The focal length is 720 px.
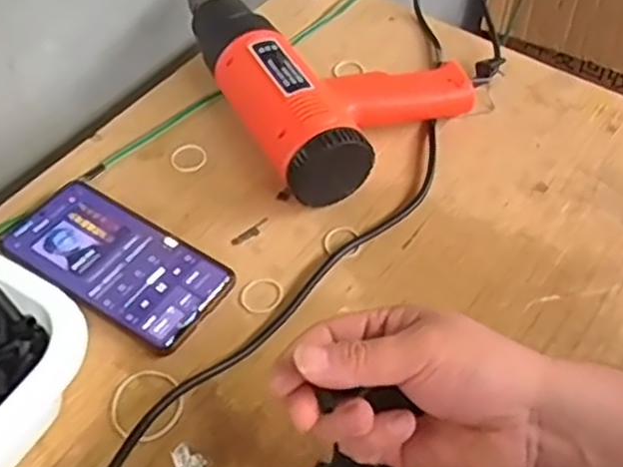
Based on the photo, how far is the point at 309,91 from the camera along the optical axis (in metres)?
0.56

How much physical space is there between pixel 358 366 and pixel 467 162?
11.49 inches

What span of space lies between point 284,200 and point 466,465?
11.26 inches

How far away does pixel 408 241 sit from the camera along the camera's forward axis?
0.55m

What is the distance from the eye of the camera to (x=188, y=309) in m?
0.52

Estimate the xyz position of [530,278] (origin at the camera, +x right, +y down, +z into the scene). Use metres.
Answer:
(0.163, 0.034, 0.521)

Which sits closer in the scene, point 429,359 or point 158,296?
point 429,359

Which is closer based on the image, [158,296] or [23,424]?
[23,424]

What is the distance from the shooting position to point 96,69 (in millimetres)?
701

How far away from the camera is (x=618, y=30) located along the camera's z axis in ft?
4.06

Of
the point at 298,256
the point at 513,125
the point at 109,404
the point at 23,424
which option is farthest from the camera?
the point at 513,125

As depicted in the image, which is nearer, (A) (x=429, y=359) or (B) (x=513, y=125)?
(A) (x=429, y=359)

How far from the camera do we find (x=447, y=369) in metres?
0.34

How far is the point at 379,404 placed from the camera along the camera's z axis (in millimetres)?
364

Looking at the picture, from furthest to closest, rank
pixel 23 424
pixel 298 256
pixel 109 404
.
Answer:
1. pixel 298 256
2. pixel 109 404
3. pixel 23 424

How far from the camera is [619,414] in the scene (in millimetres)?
350

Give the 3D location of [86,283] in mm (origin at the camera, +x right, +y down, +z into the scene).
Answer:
(-155, 35, 541)

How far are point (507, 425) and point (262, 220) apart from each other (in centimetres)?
28.3

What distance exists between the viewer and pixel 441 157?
0.59 meters

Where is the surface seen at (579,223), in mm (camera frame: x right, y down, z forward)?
(212, -8, 548)

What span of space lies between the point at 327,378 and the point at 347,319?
0.05 m

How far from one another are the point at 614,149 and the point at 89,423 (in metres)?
0.45

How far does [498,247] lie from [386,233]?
0.285 ft
